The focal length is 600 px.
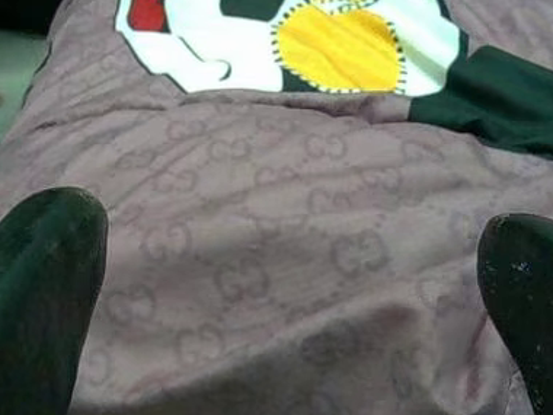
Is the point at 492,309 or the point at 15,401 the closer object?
the point at 15,401

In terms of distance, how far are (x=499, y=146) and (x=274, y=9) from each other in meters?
0.150

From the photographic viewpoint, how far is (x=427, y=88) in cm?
29.0

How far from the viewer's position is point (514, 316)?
9.3 centimetres

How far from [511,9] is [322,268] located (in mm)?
227

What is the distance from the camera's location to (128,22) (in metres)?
0.329

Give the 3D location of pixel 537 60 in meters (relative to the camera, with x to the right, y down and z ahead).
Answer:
(0.131, -0.074, 0.299)

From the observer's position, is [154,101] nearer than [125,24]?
Yes

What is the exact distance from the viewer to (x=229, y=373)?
177 mm

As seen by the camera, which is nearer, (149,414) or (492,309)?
(492,309)

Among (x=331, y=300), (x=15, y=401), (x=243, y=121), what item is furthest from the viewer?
(x=243, y=121)

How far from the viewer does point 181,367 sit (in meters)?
0.184

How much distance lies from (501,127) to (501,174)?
0.040 m

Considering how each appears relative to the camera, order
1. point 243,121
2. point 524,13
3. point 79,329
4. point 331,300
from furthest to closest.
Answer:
point 524,13 > point 243,121 > point 331,300 > point 79,329

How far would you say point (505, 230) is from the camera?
9.7 centimetres

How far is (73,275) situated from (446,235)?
0.414 ft

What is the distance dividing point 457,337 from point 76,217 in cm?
11.2

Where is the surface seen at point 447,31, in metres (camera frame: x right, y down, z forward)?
(0.089, -0.092, 0.308)

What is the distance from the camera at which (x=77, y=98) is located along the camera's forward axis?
28.8 centimetres

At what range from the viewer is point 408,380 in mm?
161

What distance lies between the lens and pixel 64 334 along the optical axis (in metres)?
0.082

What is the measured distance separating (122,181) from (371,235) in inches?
3.77

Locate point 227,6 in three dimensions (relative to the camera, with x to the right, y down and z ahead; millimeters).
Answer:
(-28, -114, 333)
